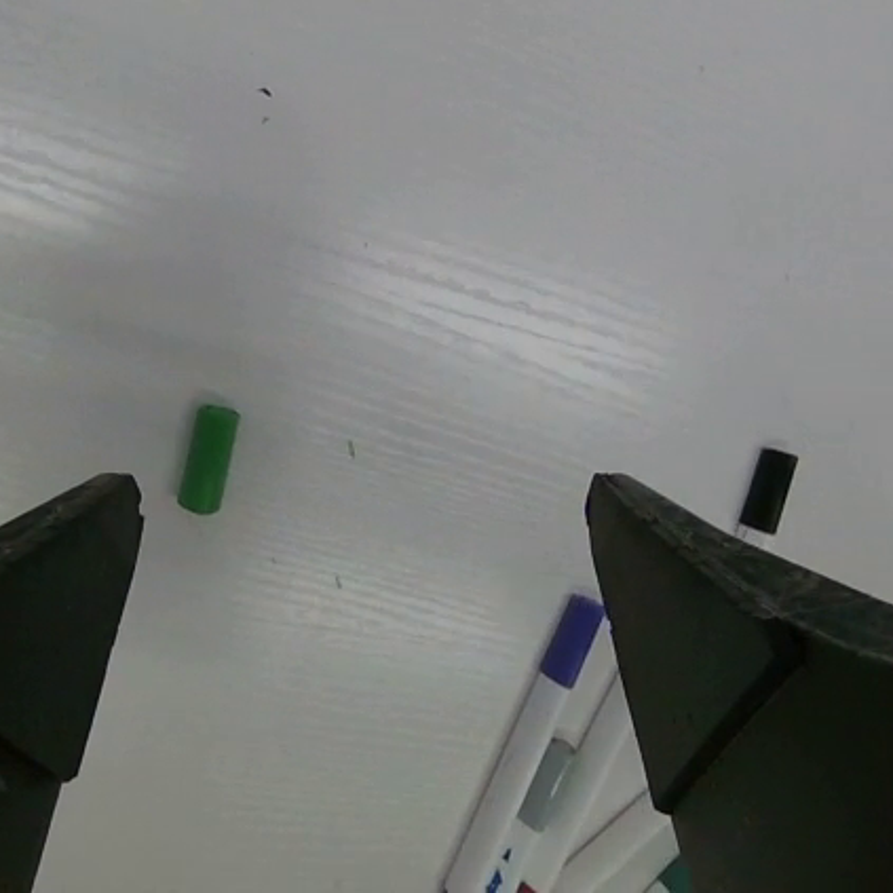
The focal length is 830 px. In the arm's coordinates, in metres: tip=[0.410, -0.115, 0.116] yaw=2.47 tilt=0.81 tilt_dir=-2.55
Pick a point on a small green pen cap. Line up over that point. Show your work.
Small green pen cap: at (216, 423)
Where the gripper would land: (271, 412)
Offset right in the picture ≈ -0.017 m
Offset up in the picture ≈ -0.002 m
Picture right, in the arm's axes = (cos(yaw), sin(yaw)) = (cos(2.47), sin(2.47)) = (-0.783, 0.622)
Picture up, in the arm's axes = (-sin(yaw), cos(yaw)) = (-0.622, -0.783)
Move = offset right * picture right + offset up * picture up = -0.017 * (-0.783, 0.622) + (-0.002) * (-0.622, -0.783) = (0.015, -0.009) m
Goal = tip + move = (0.410, -0.115) + (0.015, -0.009) = (0.425, -0.124) m
Distance to move = sqrt(0.015^2 + (-0.009)^2) = 0.017 m
Lined up before the move (within 0.02 m)? 0.017 < 0.02, so yes
